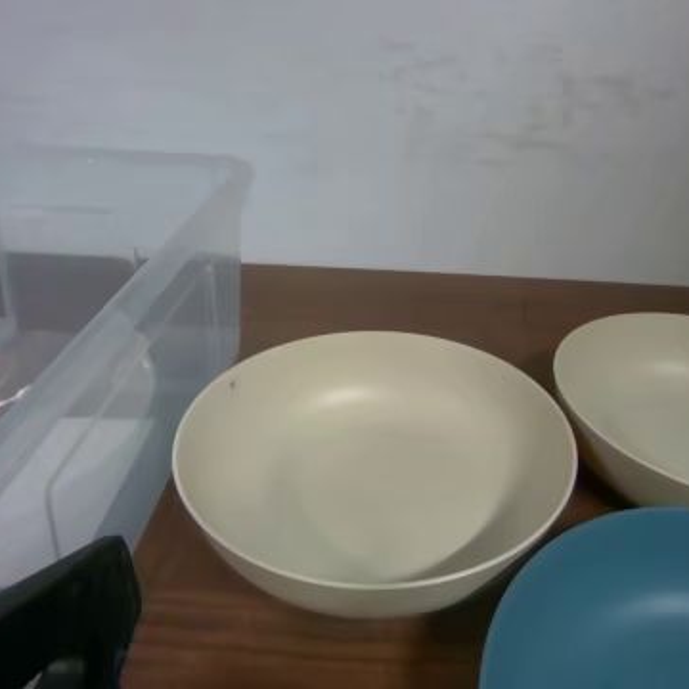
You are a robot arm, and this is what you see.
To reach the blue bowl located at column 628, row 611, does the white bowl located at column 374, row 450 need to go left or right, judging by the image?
right
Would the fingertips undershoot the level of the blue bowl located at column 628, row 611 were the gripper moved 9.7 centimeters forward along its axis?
yes
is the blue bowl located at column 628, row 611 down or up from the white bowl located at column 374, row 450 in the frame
down
